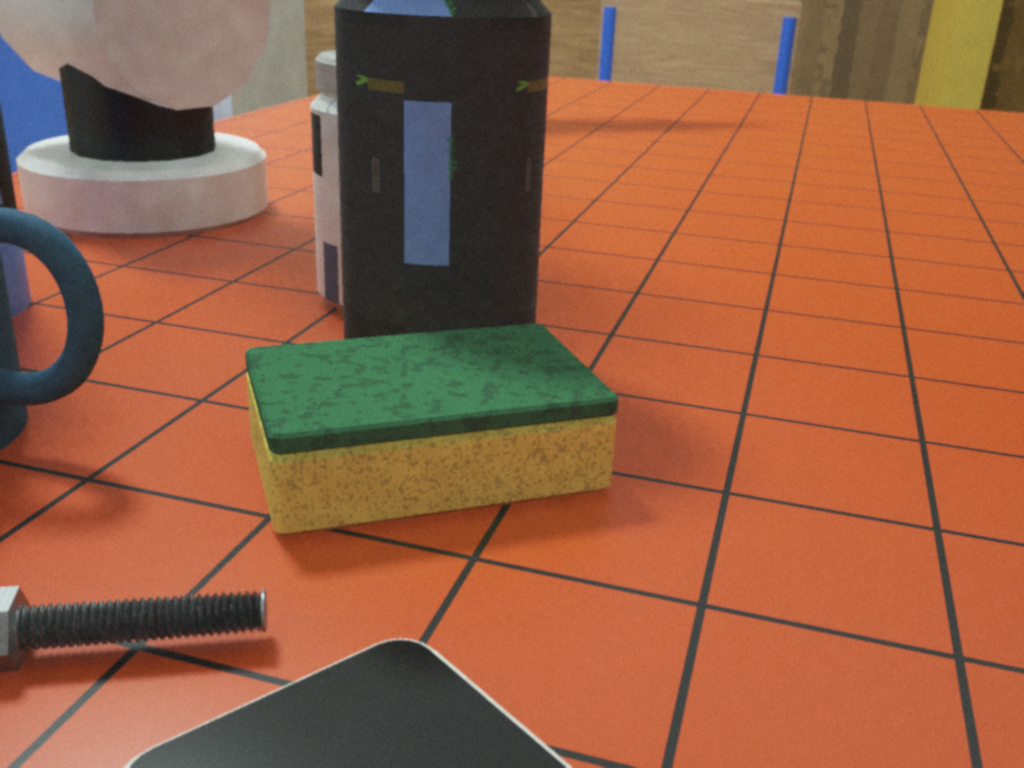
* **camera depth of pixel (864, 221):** 62.1 centimeters.
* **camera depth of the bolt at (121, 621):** 21.8 centimeters.
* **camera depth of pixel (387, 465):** 26.9 centimeters.
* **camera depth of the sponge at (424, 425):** 26.8 centimeters.
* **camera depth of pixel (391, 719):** 19.6 centimeters.
